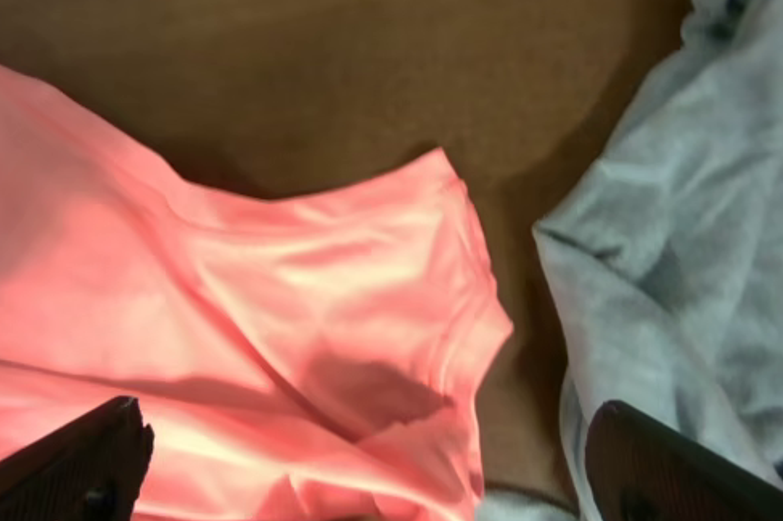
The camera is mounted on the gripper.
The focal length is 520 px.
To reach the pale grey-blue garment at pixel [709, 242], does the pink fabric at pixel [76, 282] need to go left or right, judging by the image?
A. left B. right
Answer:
B.
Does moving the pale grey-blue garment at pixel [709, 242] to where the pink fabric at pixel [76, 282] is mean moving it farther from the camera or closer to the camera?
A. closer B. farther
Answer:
B.
